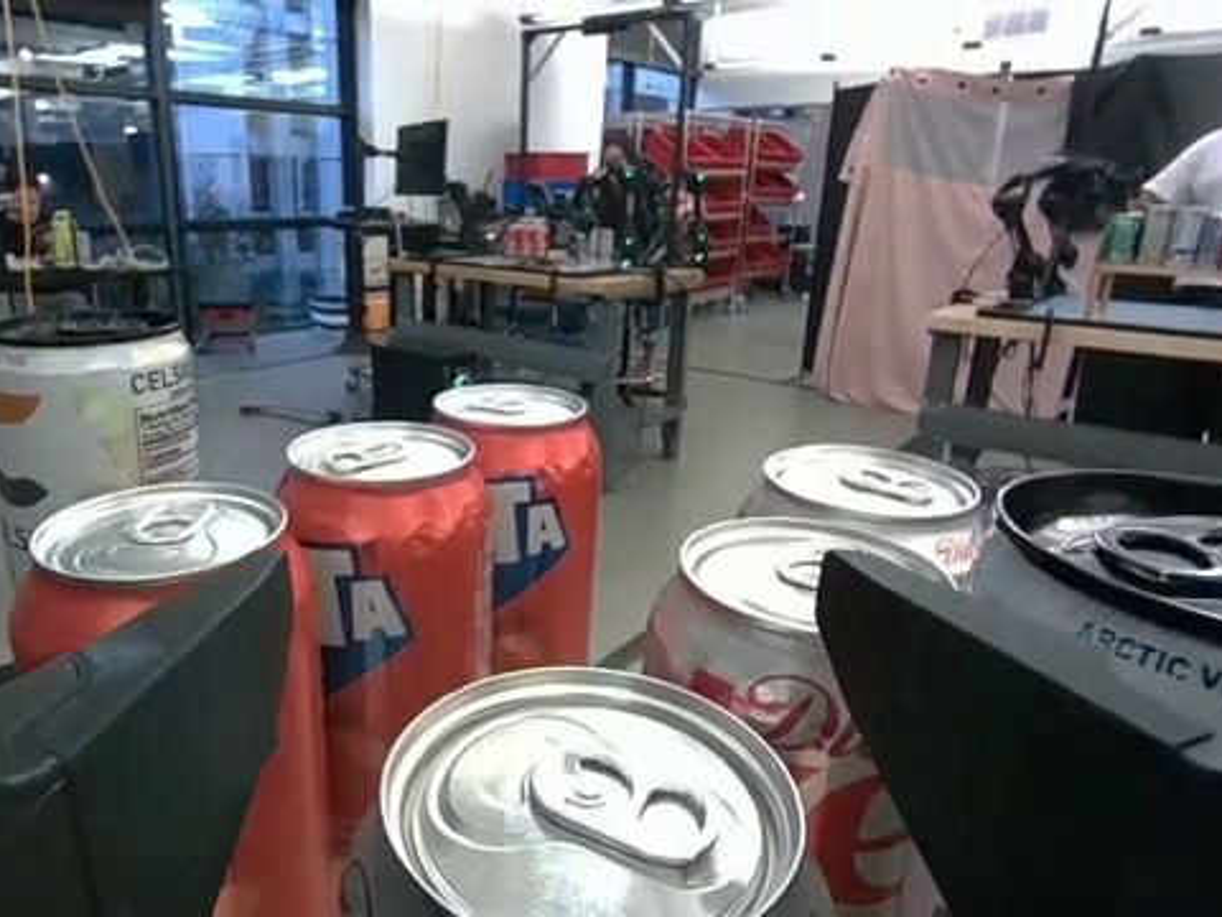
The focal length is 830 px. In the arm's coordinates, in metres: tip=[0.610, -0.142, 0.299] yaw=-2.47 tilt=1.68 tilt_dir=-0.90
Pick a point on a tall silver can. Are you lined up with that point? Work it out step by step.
Tall silver can: at (586, 798)
Spot straight below the gripper: (578, 738)
Gap right in the picture ≈ -0.001 m
Gap up in the picture ≈ -0.014 m
Picture right, in the arm's axes = (cos(yaw), sin(yaw)) = (cos(-2.47), sin(-2.47)) = (-0.783, -0.622)
Picture up, in the arm's axes = (-sin(yaw), cos(yaw)) = (0.622, -0.783)
Move = gap right × picture right + gap up × picture up = -0.001 × (-0.783, -0.622) + (-0.014) × (0.622, -0.783) = (-0.008, 0.012) m
New position = tip + move = (0.610, -0.142) + (-0.008, 0.012) = (0.602, -0.130) m
Length of the move = √((-0.008)² + 0.012²) = 0.014 m
Lined up (within 0.02 m)? 0.014 < 0.02, so yes
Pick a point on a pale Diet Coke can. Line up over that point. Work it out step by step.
Pale Diet Coke can: at (734, 638)
Spot straight below the gripper: (578, 738)
Gap right in the picture ≈ 0.031 m
Gap up in the picture ≈ 0.036 m
Picture right, in the arm's axes = (cos(yaw), sin(yaw)) = (cos(-2.47), sin(-2.47)) = (-0.783, -0.622)
Picture up, in the arm's axes = (-sin(yaw), cos(yaw)) = (0.622, -0.783)
Move = gap right × picture right + gap up × picture up = 0.031 × (-0.783, -0.622) + 0.036 × (0.622, -0.783) = (-0.002, -0.047) m
New position = tip + move = (0.610, -0.142) + (-0.002, -0.047) = (0.608, -0.189) m
Length of the move = √((-0.002)² + (-0.047)²) = 0.047 m
Lined up before moving (within 0.02 m)? 0.047 ≥ 0.02, so no
